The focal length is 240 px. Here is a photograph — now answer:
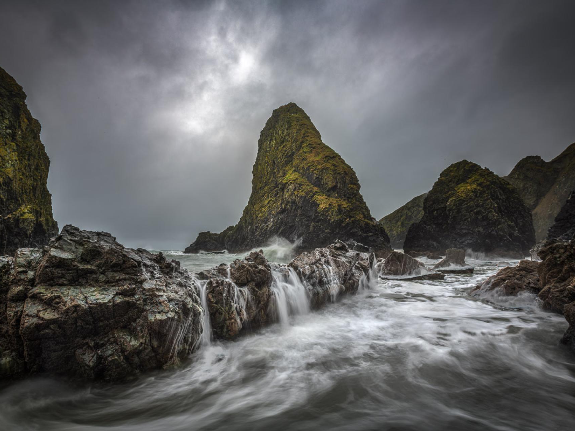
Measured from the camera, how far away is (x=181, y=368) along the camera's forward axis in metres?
3.34

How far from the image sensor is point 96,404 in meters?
2.55

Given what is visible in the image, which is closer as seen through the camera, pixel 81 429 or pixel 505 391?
pixel 81 429

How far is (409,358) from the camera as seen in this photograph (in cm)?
385

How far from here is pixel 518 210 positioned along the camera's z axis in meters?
35.3

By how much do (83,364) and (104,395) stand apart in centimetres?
44

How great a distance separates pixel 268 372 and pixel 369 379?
1.39 m

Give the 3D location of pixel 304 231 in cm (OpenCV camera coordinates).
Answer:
(209, 205, 3233)

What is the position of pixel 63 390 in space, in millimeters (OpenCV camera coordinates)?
(-2590, 2011, 2623)

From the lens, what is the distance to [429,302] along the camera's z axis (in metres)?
7.31

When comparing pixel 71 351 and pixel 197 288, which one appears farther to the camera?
pixel 197 288

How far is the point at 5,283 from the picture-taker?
2.95m

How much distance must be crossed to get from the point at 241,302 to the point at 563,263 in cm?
697

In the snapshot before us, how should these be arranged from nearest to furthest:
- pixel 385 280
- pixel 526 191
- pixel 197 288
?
pixel 197 288
pixel 385 280
pixel 526 191

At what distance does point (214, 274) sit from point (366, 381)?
347 centimetres

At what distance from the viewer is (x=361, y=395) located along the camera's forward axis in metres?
2.86

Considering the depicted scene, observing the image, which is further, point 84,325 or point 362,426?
point 84,325

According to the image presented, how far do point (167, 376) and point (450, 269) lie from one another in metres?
16.6

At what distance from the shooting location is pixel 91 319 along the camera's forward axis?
2.80 metres

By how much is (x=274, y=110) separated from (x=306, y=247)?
41.4 meters

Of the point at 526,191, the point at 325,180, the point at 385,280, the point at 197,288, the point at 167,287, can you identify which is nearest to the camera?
the point at 167,287

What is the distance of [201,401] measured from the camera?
9.37ft

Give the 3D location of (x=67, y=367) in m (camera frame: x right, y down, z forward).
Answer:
(-2.63, 1.81, 2.72)
